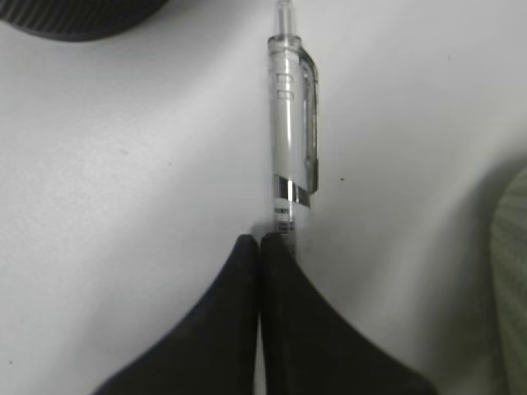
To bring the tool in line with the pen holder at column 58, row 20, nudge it left.
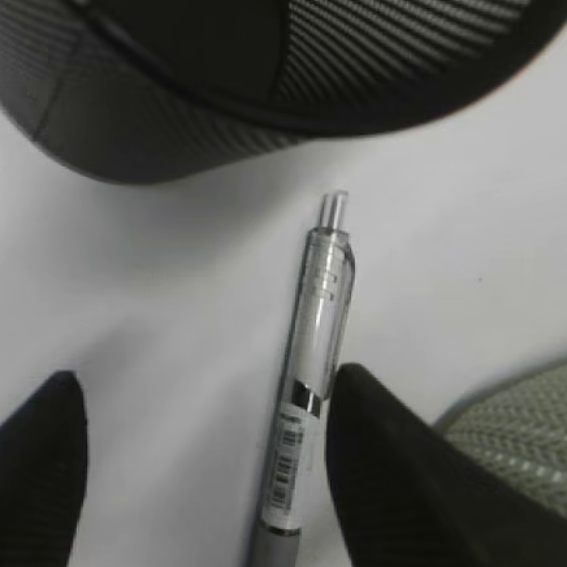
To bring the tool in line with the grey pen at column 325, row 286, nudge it right.
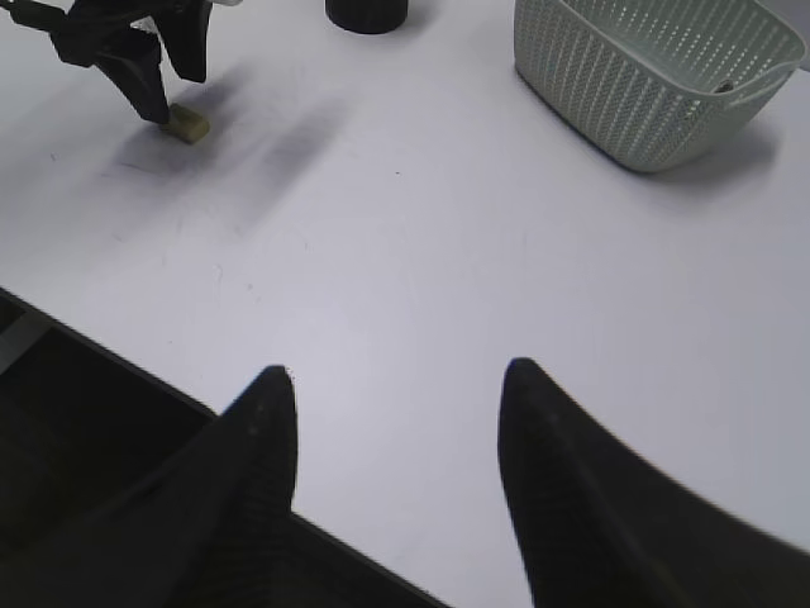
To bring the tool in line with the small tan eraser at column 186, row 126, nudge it left.
